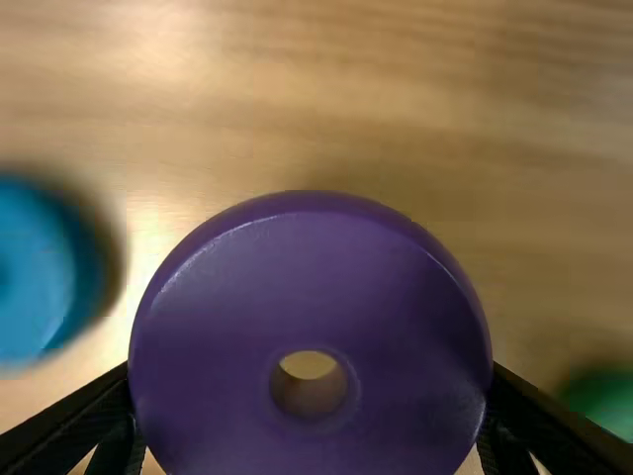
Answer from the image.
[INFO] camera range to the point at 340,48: 12.0 cm.
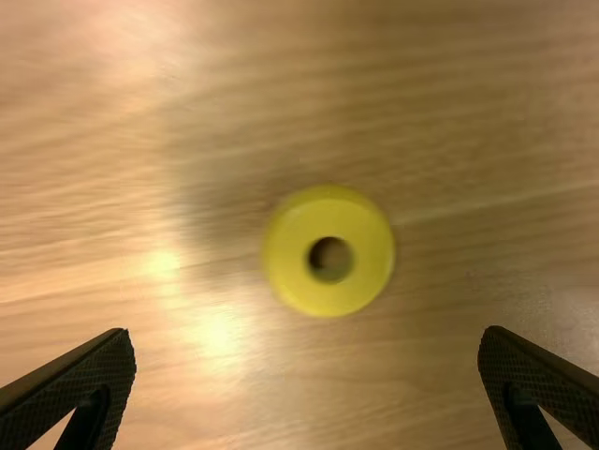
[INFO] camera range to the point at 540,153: 13.9 cm.
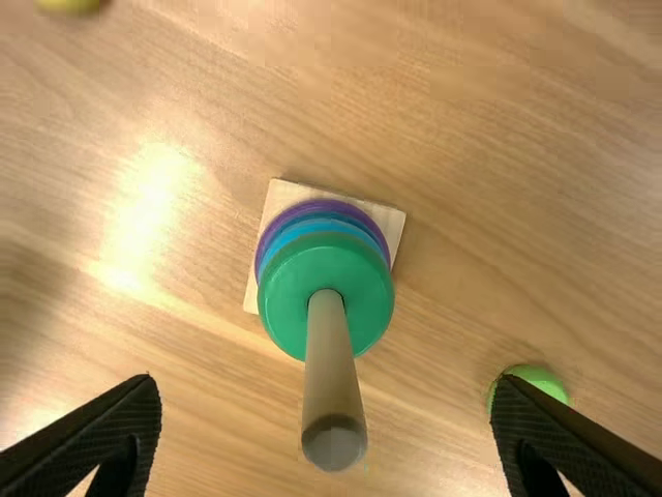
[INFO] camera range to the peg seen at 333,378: 9.7 cm.
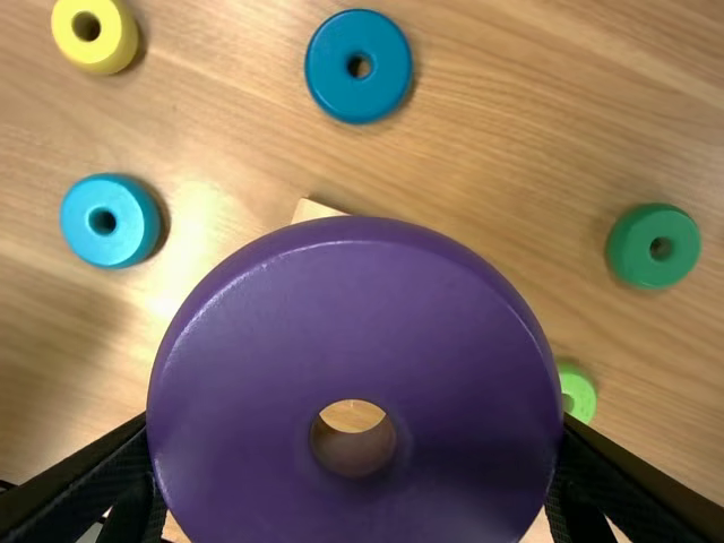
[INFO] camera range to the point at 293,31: 28.1 cm.
